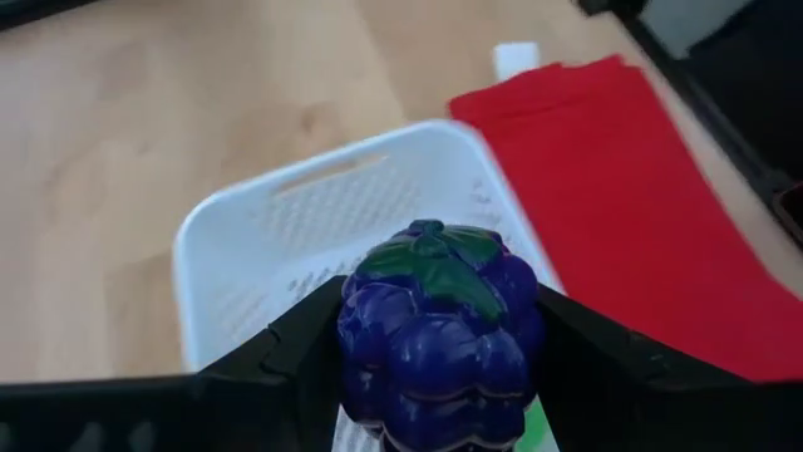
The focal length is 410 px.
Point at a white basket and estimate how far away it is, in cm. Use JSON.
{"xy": [282, 231], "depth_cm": 22.6}
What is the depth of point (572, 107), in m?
0.270
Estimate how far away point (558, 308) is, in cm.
8.6
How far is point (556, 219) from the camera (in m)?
0.246
